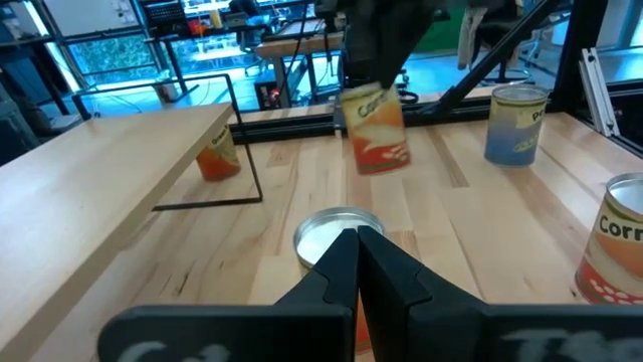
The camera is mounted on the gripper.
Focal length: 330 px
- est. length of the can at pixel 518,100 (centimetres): 11
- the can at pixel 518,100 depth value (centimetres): 42
